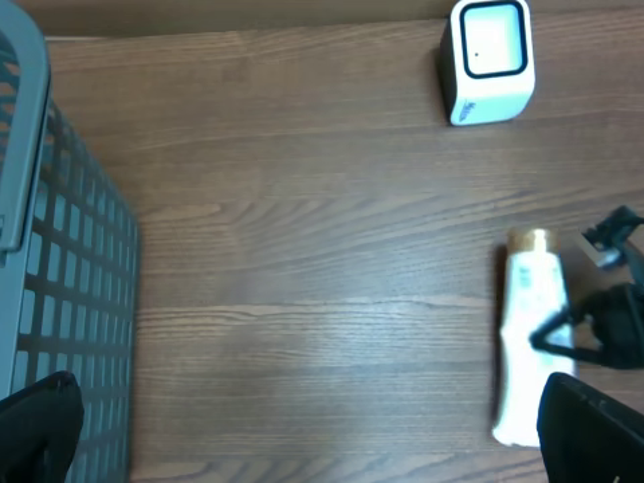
<question>Sideways move to line up with the grey basket at pixel (7, 239), please.
[a] left: 154 mm
[b] right: 154 mm</question>
<answer>a</answer>
<question>Is the tool tip left of the white tube at pixel (534, 302)?
[a] Yes
[b] No</question>
<answer>a</answer>
<question>Along the approach vector, what's the offset from the TCP to the grey basket at pixel (7, 239)?
[a] 232 mm
[b] 133 mm
[c] 404 mm
[d] 705 mm</question>
<answer>b</answer>
